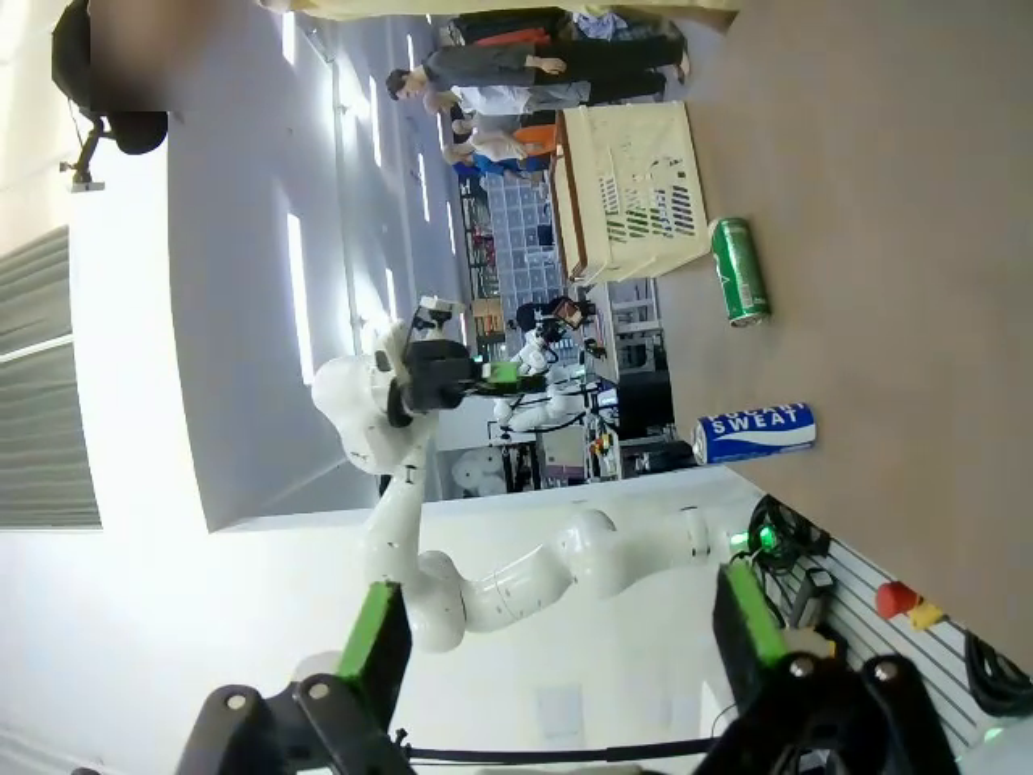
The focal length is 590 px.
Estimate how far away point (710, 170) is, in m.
0.751
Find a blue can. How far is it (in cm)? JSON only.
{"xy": [756, 433], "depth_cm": 55.5}
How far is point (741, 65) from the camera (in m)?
0.560
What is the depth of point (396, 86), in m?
3.273
